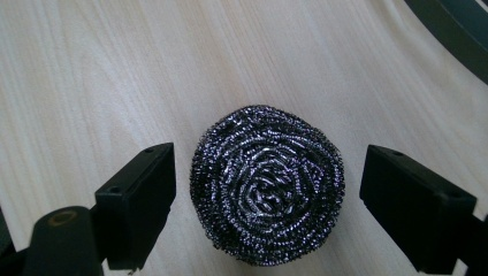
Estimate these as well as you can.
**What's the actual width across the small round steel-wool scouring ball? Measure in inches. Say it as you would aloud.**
Two inches.

